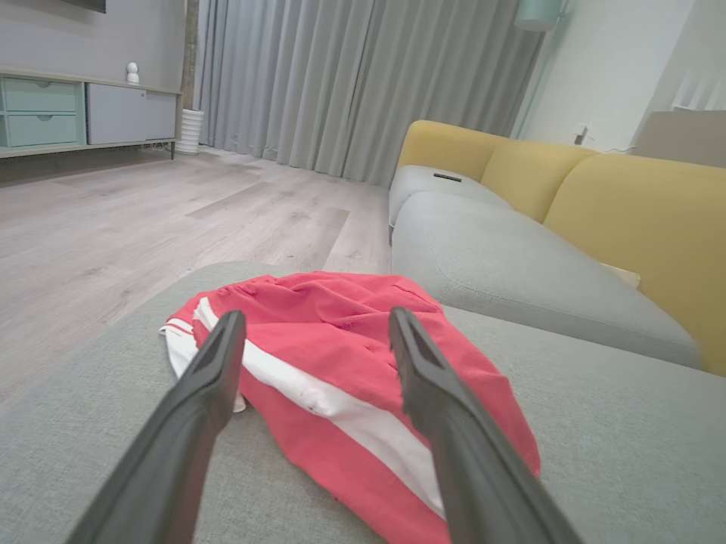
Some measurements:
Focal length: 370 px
distance camera to the garment seen at x=353, y=356: 0.24 m.
distance camera to the spot at x=430, y=311: 0.28 m.
distance camera to the spot at x=478, y=199: 1.70 m.
distance camera to the spot at x=234, y=499: 0.20 m.
distance camera to the spot at x=361, y=98: 3.58 m.
distance camera to the spot at x=380, y=168: 3.80 m.
closer to camera (the spot at x=541, y=20 vs the spot at x=9, y=57): The spot at x=9, y=57.
dist the spot at x=430, y=311 to the garment seen at x=353, y=356: 0.08 m.
